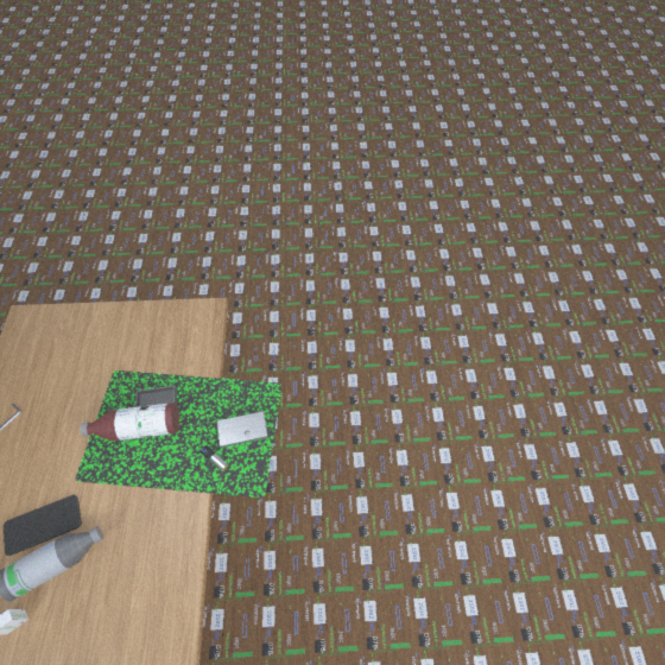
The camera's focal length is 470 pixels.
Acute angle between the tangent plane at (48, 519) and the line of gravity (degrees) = 90
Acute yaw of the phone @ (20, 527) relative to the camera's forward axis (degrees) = 66
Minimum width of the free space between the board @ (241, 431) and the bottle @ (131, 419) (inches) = 3.6
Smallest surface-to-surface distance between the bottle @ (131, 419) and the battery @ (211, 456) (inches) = 2.7
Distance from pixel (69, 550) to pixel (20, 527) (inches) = 6.2
